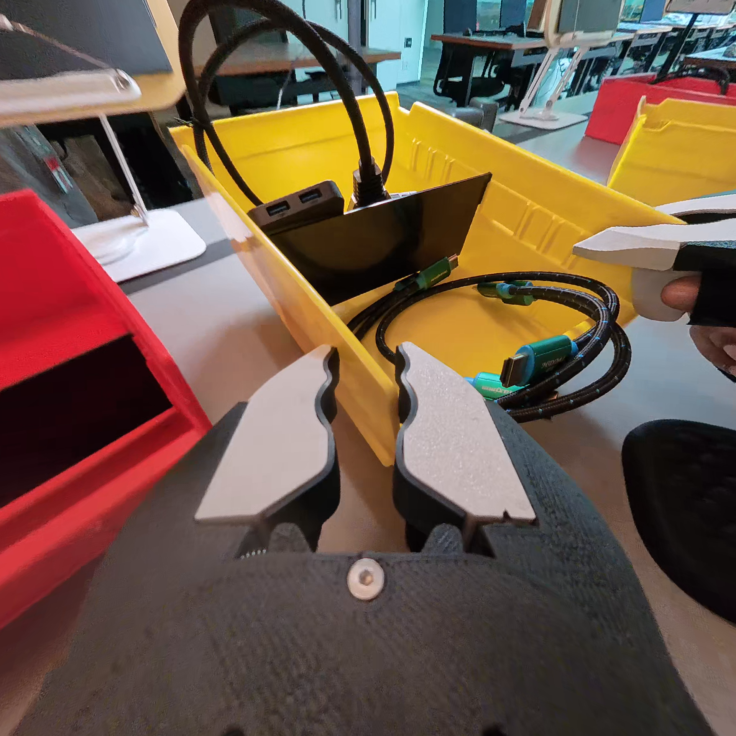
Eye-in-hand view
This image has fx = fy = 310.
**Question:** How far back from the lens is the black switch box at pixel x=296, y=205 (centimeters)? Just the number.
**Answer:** 18.3

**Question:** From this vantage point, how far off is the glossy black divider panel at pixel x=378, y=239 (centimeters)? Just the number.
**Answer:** 23.0

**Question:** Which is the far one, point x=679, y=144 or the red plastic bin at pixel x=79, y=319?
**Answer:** point x=679, y=144

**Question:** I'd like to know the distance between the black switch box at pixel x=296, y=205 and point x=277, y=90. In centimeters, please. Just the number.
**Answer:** 178.8

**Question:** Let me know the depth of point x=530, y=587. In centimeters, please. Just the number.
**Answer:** 4.9

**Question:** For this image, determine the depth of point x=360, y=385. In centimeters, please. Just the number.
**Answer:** 14.0

